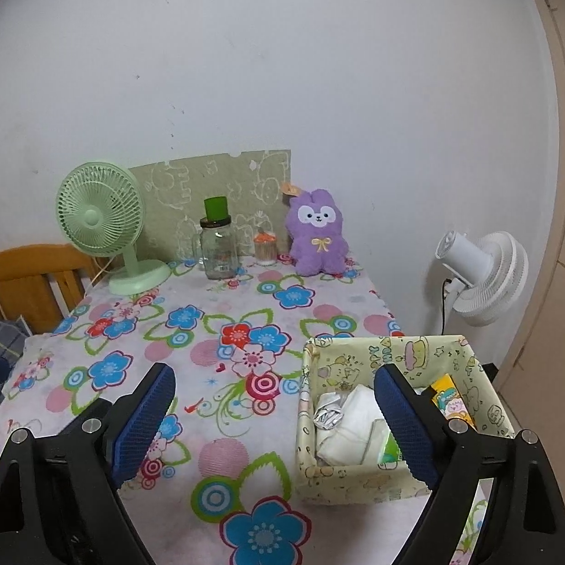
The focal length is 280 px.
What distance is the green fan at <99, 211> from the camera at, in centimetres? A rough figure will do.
The green fan at <99, 211> sits about 47 centimeters away.

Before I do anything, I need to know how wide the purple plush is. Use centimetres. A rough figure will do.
roughly 12 centimeters

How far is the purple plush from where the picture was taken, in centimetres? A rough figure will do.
Somewhere near 63 centimeters.

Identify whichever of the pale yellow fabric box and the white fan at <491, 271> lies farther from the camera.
My answer is the white fan.

